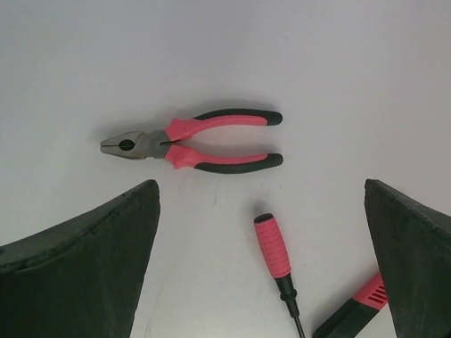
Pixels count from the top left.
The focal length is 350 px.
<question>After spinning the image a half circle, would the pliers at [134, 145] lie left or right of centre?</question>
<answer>right</answer>
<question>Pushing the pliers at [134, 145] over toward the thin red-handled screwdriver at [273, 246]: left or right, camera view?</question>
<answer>right</answer>
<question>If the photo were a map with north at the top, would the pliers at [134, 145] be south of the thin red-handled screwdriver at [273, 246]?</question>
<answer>no</answer>
